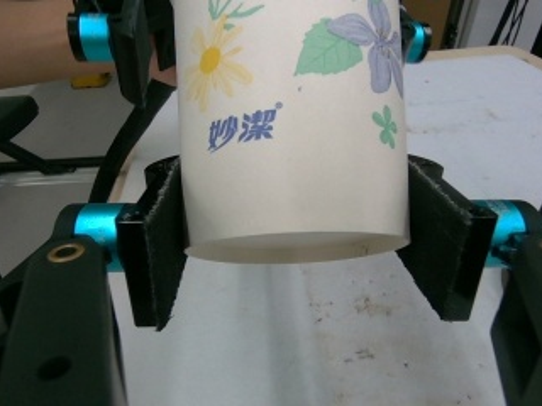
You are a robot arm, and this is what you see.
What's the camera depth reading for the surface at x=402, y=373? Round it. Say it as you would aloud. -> nineteen centimetres
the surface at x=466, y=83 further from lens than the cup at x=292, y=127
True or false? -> true
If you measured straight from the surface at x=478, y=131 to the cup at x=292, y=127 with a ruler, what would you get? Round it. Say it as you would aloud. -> thirty-six centimetres
